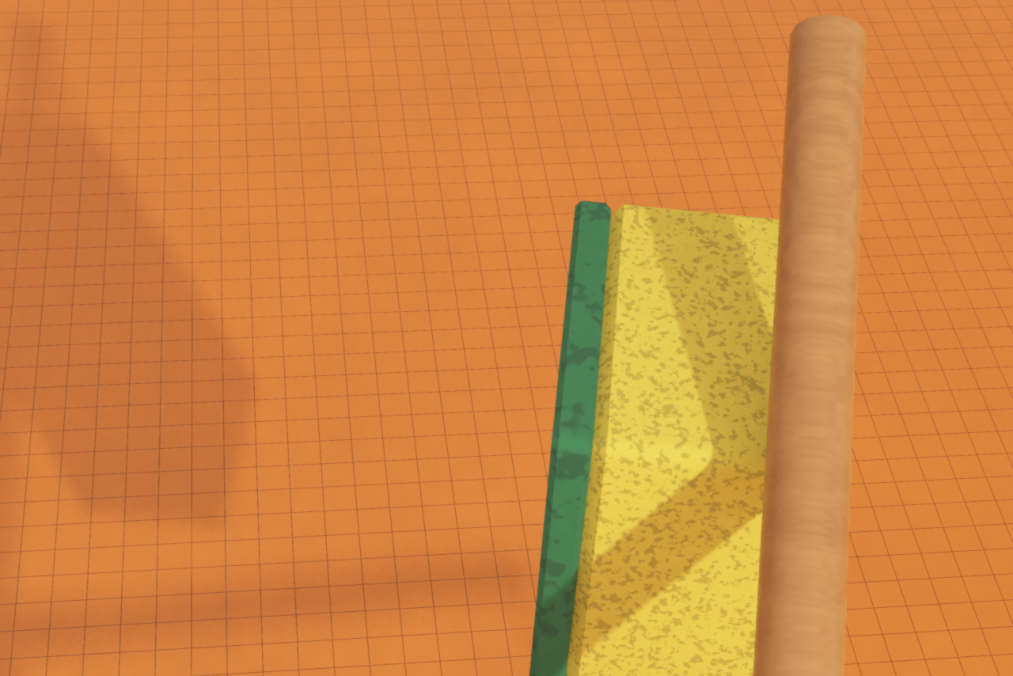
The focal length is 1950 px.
Operator: nearer the camera? the sponge at (658,446) or the surface at (4,320)
Reply in plain English.
Robot: The sponge at (658,446).
Operator: nearer the camera? the surface at (214,130) or the surface at (609,301)
Reply in plain English.
Robot: The surface at (609,301).
Operator: nearer the camera? the surface at (689,260) or the surface at (232,16)
Reply in plain English.
Robot: The surface at (689,260).
